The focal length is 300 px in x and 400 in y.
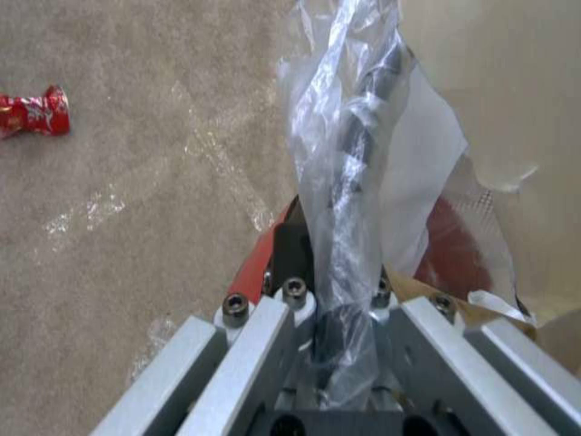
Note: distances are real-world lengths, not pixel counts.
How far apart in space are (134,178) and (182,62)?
22.9 centimetres

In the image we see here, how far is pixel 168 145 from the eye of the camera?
0.526 metres

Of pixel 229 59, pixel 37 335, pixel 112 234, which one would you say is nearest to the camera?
pixel 37 335

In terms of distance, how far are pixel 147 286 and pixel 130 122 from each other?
0.232 meters

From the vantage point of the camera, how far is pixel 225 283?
1.545 feet

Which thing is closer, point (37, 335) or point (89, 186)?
point (37, 335)

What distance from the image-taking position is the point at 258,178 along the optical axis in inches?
22.10

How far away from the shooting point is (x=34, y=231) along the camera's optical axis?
415mm

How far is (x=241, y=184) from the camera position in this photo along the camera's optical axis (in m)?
0.544

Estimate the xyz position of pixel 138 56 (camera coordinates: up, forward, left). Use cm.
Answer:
(23.6, 57.9, 30.1)

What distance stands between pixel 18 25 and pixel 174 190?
0.370 metres

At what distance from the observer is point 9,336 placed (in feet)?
1.202

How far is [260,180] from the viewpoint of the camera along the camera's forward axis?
1.843 ft

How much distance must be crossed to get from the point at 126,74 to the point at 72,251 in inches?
10.83

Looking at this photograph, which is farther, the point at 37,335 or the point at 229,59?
the point at 229,59

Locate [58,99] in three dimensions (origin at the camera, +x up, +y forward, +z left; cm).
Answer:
(13.8, 46.2, 36.9)

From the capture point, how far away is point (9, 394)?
1.139 feet

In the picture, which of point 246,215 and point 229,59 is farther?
point 229,59

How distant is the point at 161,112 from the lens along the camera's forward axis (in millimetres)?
547

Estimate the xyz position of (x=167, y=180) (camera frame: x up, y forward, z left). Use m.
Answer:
(0.046, 0.501, 0.211)

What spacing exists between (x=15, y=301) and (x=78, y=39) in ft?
1.249

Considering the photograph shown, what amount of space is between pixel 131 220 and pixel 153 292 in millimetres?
96

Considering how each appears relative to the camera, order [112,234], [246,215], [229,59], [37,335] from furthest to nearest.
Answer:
[229,59] → [246,215] → [112,234] → [37,335]
